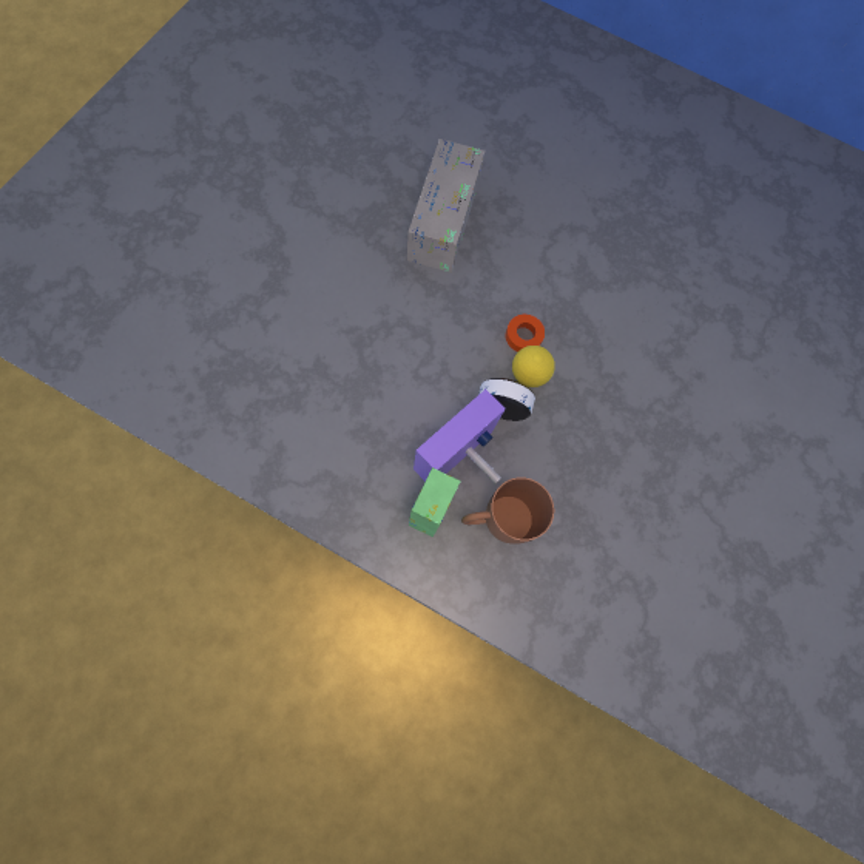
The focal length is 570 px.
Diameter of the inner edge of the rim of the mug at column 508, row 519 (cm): 8.2
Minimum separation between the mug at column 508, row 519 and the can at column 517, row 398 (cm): 10.9
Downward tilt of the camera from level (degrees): 73
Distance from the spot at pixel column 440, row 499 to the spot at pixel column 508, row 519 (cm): 17.8
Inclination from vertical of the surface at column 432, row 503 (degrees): 90
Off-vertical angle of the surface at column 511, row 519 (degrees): 90
